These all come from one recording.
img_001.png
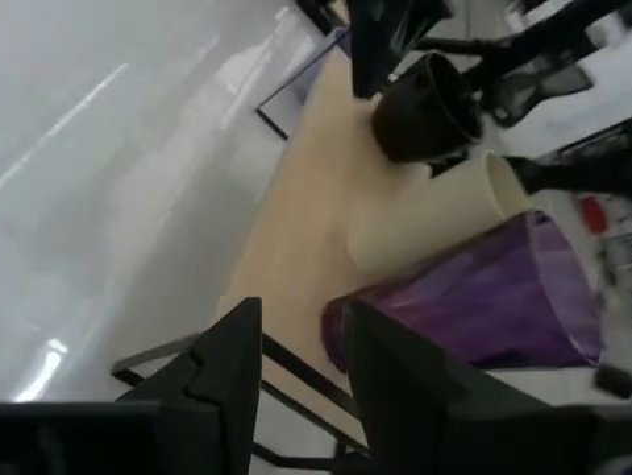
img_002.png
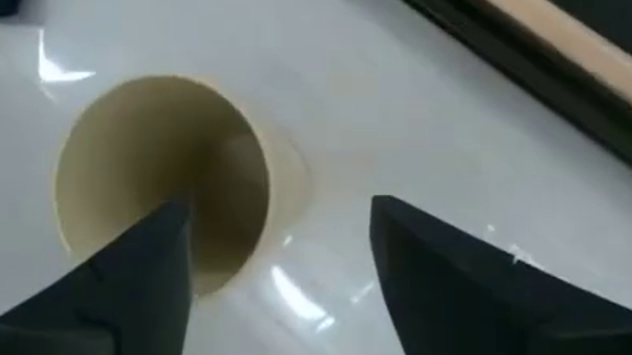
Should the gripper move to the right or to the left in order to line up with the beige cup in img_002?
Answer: left
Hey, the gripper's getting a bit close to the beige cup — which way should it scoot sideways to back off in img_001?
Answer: left
